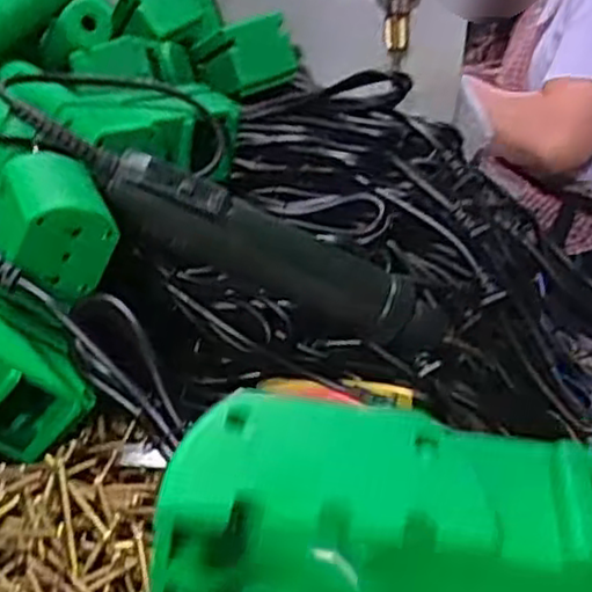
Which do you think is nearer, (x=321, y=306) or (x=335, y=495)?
(x=335, y=495)

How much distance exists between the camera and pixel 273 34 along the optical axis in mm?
672

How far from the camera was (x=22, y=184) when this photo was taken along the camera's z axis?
1.351ft

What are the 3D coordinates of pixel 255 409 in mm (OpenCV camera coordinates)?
(-7, 20, 149)

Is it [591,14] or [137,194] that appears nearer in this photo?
[137,194]

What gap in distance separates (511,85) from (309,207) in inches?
32.48

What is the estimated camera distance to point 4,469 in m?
0.359

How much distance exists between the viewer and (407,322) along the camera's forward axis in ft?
1.659

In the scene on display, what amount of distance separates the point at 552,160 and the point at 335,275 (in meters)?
0.810

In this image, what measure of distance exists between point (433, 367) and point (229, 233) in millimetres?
142

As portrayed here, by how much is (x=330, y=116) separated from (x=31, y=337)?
11.68 inches

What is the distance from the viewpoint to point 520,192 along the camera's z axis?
4.458ft

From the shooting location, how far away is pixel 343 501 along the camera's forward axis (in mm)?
140

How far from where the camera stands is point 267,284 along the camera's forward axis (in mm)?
490

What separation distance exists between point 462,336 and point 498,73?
36.00 inches

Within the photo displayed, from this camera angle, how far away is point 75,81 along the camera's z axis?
0.510 metres

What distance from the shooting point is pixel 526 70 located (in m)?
1.288

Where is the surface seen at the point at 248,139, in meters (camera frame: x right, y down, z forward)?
(-0.034, -0.109, 0.598)

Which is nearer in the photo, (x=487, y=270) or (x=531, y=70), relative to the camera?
(x=487, y=270)

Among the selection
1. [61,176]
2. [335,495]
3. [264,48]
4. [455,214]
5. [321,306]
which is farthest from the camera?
[264,48]

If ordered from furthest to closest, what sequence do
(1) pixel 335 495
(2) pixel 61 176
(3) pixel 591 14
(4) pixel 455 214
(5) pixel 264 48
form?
1. (3) pixel 591 14
2. (5) pixel 264 48
3. (4) pixel 455 214
4. (2) pixel 61 176
5. (1) pixel 335 495

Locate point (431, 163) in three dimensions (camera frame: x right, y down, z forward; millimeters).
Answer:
(90, -87, 578)

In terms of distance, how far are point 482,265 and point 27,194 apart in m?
0.278
